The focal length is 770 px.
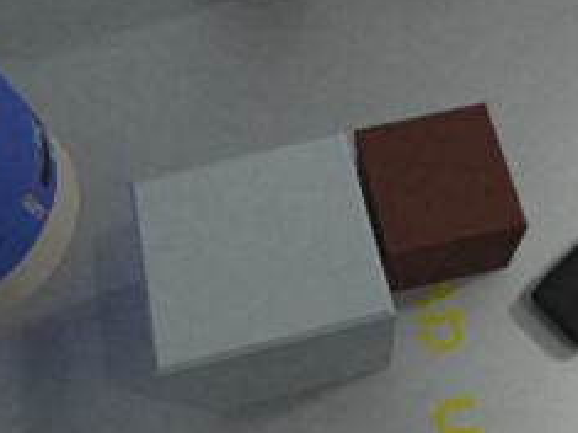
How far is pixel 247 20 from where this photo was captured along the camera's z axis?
0.215 metres

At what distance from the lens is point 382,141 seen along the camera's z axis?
6.50 inches

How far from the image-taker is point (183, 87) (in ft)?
0.688

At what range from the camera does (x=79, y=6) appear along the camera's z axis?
223 mm

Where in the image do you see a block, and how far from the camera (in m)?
(261,274), 0.135 m

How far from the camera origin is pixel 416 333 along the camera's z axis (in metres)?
0.180

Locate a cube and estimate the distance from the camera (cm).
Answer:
[439,198], 15.9 cm
